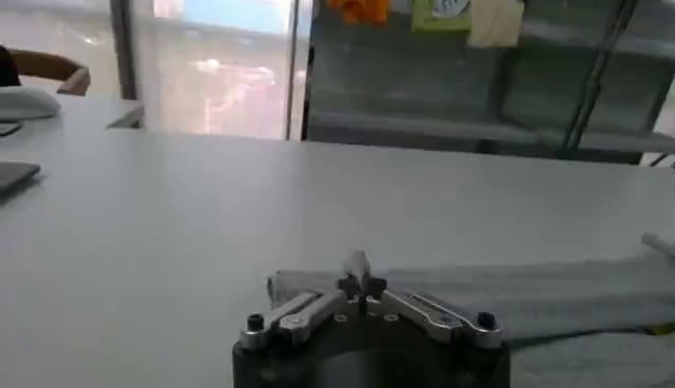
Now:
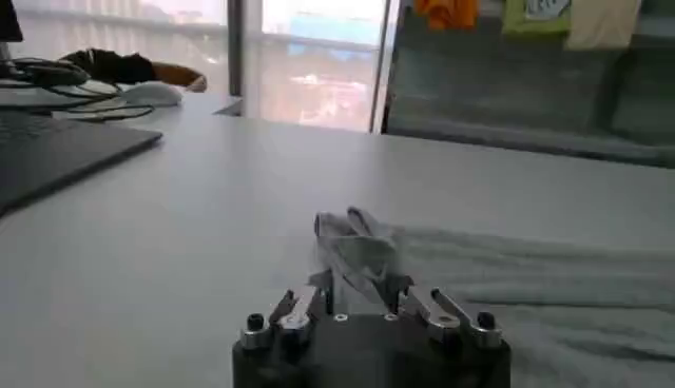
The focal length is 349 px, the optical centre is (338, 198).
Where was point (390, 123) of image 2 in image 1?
[311, 121]
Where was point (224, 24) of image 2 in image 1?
[105, 5]
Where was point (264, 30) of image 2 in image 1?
[156, 13]
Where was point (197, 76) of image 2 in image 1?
[76, 68]
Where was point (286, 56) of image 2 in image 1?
[184, 41]
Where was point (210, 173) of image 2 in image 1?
[116, 219]
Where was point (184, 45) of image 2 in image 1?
[52, 26]
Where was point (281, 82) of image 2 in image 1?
[183, 73]
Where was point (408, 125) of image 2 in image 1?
[329, 122]
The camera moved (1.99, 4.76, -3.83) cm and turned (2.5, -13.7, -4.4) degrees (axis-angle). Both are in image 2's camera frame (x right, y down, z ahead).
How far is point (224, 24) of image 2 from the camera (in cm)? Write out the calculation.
In image 1: (105, 5)
Lens distortion: small
Without the rotation = (105, 5) rotated by (-2.5, 13.7, 4.4) degrees = (226, 32)
Parallax in y = 32 − 24 = 8 px, too small to triangulate
Estimated depth ≈ 165.9 cm
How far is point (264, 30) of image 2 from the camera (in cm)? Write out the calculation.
In image 1: (156, 13)
Lens distortion: small
Without the rotation = (156, 13) rotated by (-2.5, 13.7, 4.4) degrees = (267, 37)
Parallax in y = 37 − 30 = 7 px, too small to triangulate
Estimated depth ≈ 165.1 cm
